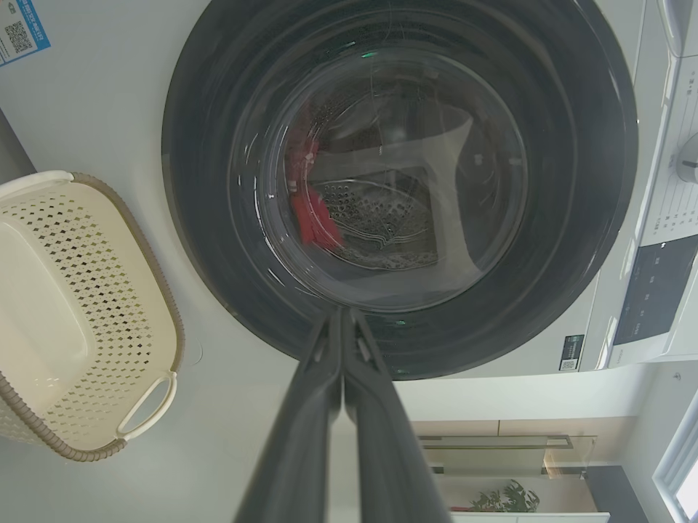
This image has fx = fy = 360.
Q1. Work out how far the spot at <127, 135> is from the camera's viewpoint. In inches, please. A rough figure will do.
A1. 15 inches from the camera.

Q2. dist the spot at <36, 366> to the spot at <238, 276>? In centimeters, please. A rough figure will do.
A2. The distance is about 27 centimeters.

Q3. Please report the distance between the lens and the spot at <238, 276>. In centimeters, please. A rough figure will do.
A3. Its depth is about 42 centimeters.

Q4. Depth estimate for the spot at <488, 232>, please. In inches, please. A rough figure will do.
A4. Looks like 16 inches.

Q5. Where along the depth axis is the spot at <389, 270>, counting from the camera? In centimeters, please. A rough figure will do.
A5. Estimated at 48 centimeters.

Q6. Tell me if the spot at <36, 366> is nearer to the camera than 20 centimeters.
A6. no

